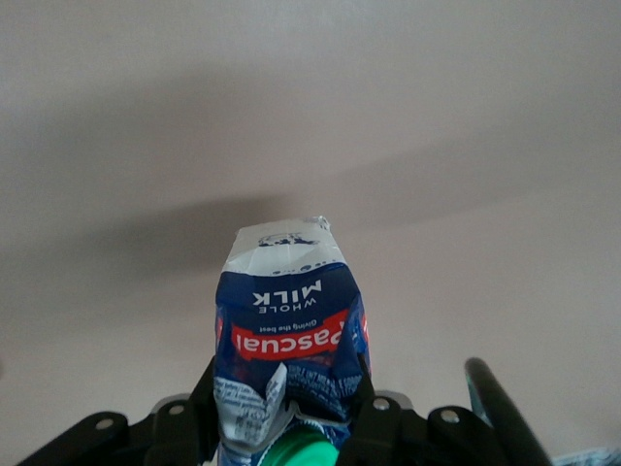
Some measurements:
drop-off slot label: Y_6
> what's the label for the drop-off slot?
The drop-off slot label is Y_6.
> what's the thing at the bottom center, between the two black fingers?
It's a blue and white Pascual whole milk carton, held upside down.
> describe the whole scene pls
A black gripper is holding a blue and white milk carton that appears upside down in the view, with its green cap near the bottom edge. Behind it is a plain pale surface with soft shadows, and a bit of something pale and bluish shows at the bottom right corner.
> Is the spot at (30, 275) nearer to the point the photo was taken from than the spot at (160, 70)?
no
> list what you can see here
A milk carton with a green cap, black gripper fingers with screws, a pale plain surface, and part of a pale bluish object in the bottom right corner.
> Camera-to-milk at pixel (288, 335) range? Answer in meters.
0.123
